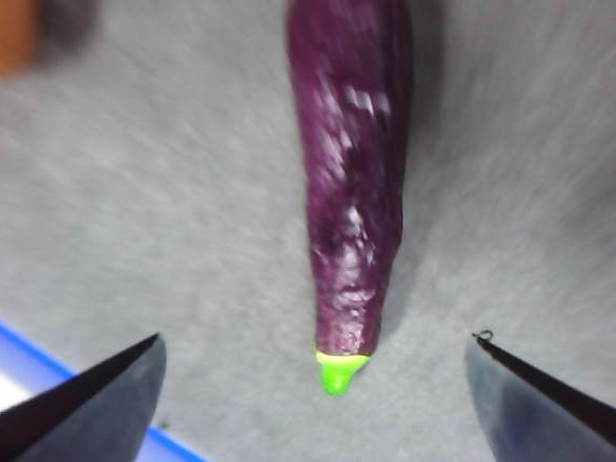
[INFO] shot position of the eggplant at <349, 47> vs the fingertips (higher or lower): higher
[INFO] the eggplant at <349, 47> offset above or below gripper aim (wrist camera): 78 mm up
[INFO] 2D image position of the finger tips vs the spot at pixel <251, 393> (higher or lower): higher
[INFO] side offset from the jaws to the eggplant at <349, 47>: 9 mm to the right
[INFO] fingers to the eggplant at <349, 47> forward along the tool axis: 44 mm
